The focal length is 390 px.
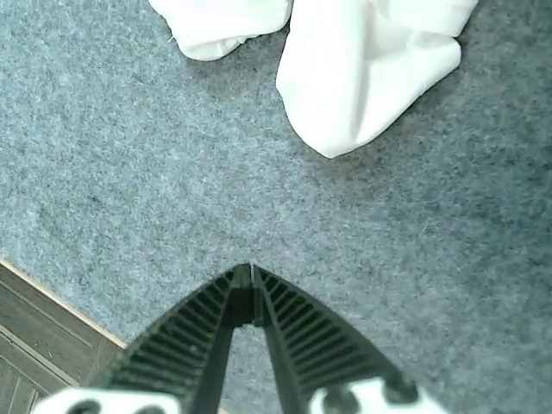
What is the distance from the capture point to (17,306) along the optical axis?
1241 millimetres

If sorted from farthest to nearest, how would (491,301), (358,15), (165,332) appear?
(491,301), (358,15), (165,332)

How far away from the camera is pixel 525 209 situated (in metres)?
0.176

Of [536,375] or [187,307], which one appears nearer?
[187,307]

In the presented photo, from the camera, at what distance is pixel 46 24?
9.96 inches

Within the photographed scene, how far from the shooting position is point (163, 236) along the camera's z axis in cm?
23.9

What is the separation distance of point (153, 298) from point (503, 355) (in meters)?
0.194

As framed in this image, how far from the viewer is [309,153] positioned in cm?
20.6

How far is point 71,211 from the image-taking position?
0.856 feet

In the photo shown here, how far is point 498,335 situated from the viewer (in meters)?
0.184

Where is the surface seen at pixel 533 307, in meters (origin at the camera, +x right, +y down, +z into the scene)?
(0.118, 0.045, 0.178)

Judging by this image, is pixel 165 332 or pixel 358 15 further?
pixel 358 15

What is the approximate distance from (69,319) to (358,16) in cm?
127.1

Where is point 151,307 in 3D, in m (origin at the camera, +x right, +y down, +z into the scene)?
(-0.078, 0.063, 0.247)

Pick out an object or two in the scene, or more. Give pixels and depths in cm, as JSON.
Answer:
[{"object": "crumpled white shirt", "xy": [371, 68], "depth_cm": 17.4}]

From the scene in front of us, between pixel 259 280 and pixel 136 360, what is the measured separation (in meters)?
0.046

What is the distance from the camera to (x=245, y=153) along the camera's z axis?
217 millimetres

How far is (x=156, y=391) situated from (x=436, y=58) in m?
0.167
